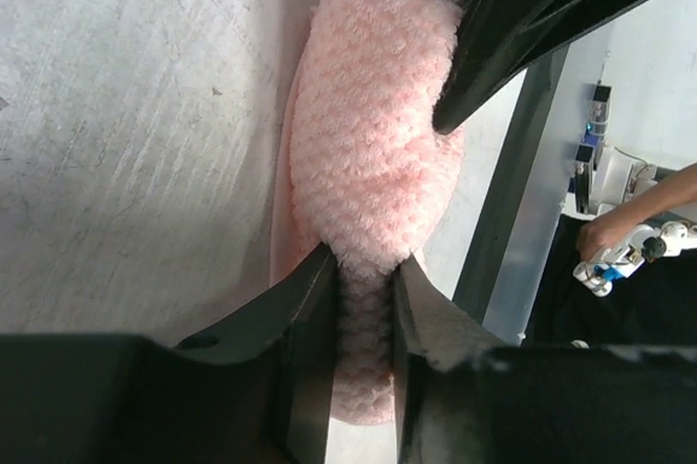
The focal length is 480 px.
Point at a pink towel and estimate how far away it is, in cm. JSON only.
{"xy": [367, 172], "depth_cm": 12.1}
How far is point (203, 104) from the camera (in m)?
0.109
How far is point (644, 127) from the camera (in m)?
2.123
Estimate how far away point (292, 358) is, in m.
0.079
